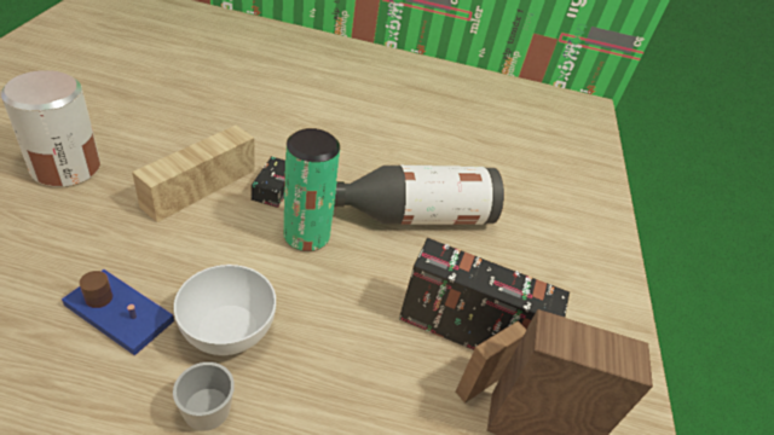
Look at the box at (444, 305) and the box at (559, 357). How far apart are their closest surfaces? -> Approximately 3.4 cm.
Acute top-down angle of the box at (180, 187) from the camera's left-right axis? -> Approximately 50°.
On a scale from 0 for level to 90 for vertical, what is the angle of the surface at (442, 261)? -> Approximately 0°.
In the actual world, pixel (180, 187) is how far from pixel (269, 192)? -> Approximately 9.6 cm.
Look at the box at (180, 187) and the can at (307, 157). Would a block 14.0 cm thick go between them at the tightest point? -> Nope.
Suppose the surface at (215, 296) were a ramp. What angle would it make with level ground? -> Approximately 55°.
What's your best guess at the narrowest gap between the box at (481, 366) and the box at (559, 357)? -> Approximately 0.6 cm.
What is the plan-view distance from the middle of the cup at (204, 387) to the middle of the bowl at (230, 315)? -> Approximately 8.1 cm.
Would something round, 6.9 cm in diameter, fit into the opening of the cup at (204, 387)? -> Nope.
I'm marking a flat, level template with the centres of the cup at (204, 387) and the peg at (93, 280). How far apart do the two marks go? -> Approximately 15.5 cm.
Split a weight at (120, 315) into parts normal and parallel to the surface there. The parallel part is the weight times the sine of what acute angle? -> Approximately 0°.
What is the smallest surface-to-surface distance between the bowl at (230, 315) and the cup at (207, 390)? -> Approximately 1.4 cm.
